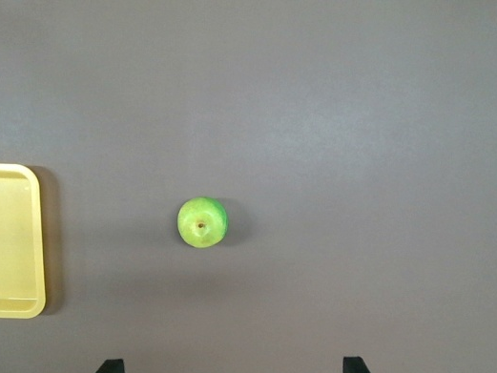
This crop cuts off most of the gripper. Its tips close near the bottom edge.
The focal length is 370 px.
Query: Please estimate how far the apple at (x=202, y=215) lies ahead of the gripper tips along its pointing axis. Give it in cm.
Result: about 41 cm
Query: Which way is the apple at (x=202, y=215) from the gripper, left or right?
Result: left
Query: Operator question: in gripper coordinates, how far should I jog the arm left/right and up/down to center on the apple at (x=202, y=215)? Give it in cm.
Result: left by 7 cm, up by 4 cm
